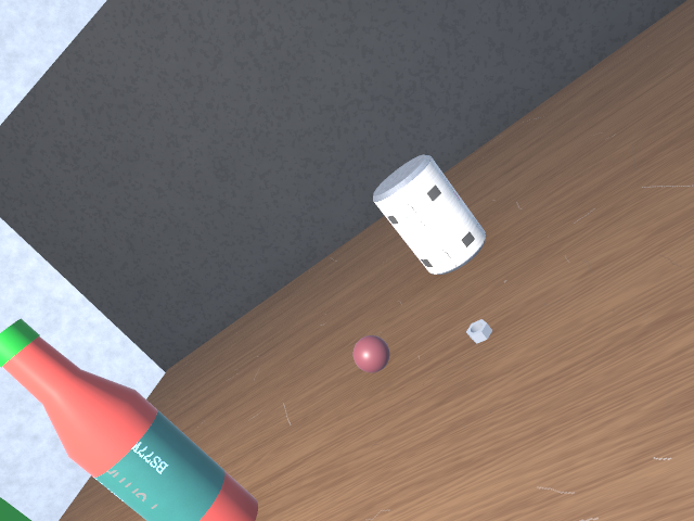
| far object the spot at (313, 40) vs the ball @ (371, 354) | The spot at (313, 40). |
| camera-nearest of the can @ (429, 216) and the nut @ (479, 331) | The nut. |
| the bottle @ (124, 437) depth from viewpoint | 32.8 cm. |
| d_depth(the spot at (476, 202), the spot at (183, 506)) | 25.9 cm. |
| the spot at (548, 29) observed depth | 71.2 cm. |
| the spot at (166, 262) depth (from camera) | 93.9 cm. |
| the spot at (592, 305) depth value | 31.2 cm. |
